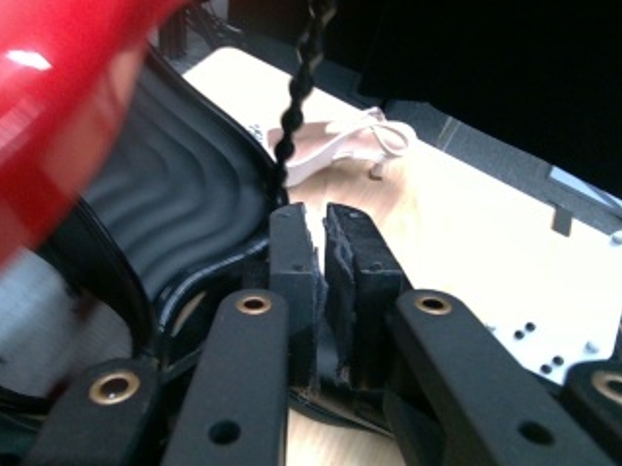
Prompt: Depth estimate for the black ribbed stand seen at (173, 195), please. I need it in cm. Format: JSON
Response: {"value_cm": 31.1}

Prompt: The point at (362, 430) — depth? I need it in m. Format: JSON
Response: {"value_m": 0.351}

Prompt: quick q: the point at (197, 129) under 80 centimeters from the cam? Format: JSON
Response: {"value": true}

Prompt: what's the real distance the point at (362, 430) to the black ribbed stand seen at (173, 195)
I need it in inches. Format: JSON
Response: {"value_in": 9.6}

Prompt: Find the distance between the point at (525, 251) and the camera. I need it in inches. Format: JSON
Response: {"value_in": 20.2}

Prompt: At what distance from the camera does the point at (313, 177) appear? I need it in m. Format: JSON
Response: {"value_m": 0.508}

